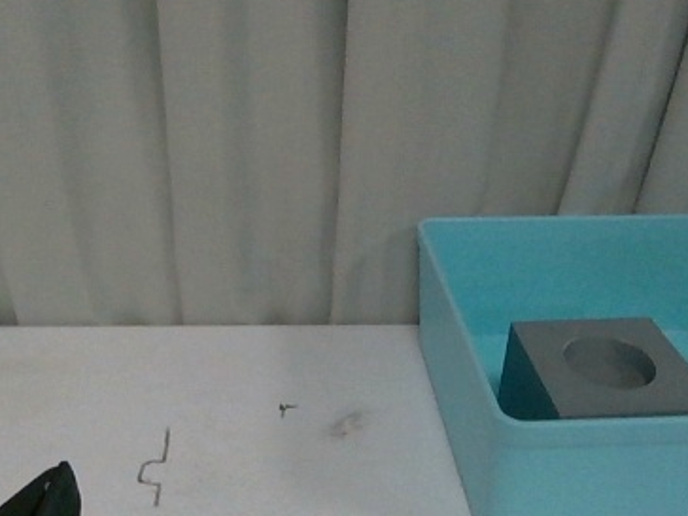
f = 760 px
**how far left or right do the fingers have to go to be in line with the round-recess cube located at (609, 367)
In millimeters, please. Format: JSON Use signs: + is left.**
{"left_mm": -171}

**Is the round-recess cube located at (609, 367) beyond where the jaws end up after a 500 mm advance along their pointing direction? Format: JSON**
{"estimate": false}

